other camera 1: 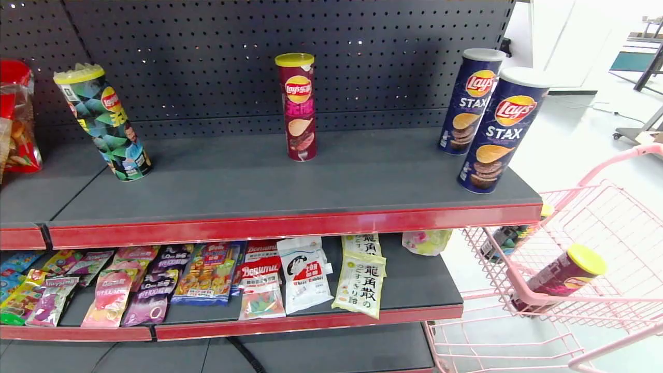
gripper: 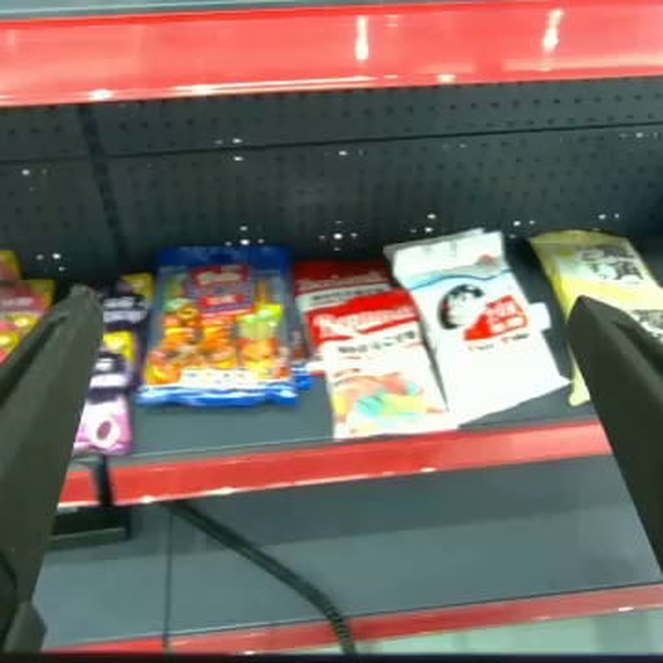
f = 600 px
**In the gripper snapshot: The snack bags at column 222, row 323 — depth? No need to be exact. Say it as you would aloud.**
sixty-seven centimetres

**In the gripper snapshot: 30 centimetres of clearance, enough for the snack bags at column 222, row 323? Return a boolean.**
true

